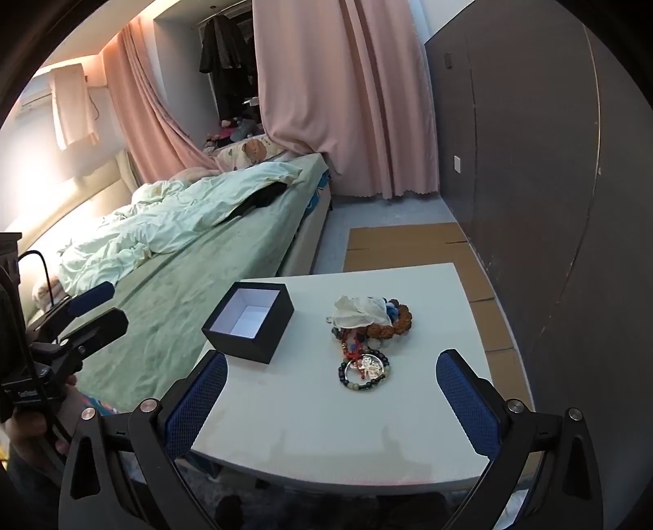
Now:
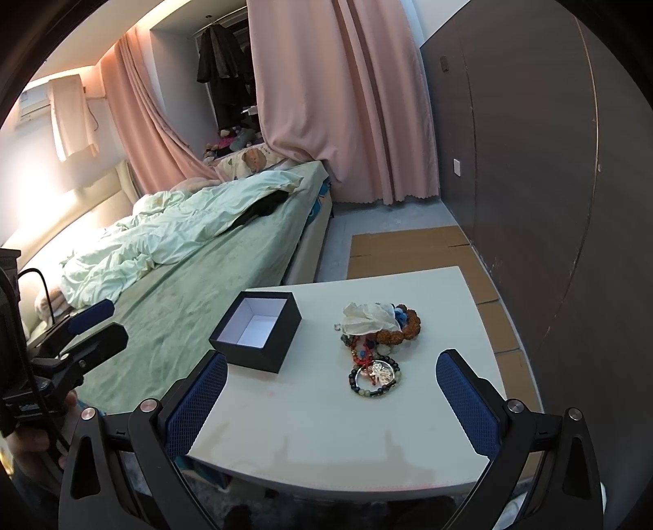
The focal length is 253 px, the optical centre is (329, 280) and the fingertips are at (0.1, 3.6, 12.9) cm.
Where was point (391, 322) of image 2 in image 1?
[382, 316]
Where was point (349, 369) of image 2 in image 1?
[339, 362]
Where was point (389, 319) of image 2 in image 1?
[380, 313]
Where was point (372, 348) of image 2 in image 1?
[362, 342]
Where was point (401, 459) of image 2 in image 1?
[398, 454]
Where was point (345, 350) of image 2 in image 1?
[336, 343]
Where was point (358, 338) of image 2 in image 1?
[349, 331]
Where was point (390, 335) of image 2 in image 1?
[381, 329]
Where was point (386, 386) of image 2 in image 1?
[375, 380]
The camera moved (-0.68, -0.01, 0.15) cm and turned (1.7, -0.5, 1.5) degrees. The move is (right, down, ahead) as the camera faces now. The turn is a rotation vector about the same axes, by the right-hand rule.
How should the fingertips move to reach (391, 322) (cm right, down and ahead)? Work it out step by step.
In image 1: (382, 316)
Lens distortion: small
Without the rotation = (382, 316) rotated by (-1.7, 0.5, -1.5) degrees = (386, 322)
Shift in x = 386 − 391 = -5 px, too small to triangulate
Estimated depth ≈ 32.2 cm
Right of the camera ≈ 8.2 cm
Down from the camera ≈ 5.5 cm
From the fingertips = (right, down, depth) − fingertips = (8.2, 5.5, 32.2) − (0.1, 3.6, 12.9) = (8.1, 1.9, 19.3) cm
Would the fingertips close on that exact spot? no
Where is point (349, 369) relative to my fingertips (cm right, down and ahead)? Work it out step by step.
In image 1: (339, 362)
Lens distortion: small
Without the rotation = (339, 362) rotated by (-1.7, 0.5, -1.5) degrees = (344, 370)
Shift in x = 344 − 349 = -5 px, too small to triangulate
Estimated depth ≈ 32.2 cm
Right of the camera ≈ 2.6 cm
Down from the camera ≈ 11.9 cm
From the fingertips = (right, down, depth) − fingertips = (2.6, 11.9, 32.2) − (0.1, 3.6, 12.9) = (2.5, 8.3, 19.3) cm
Would the fingertips close on that exact spot? no
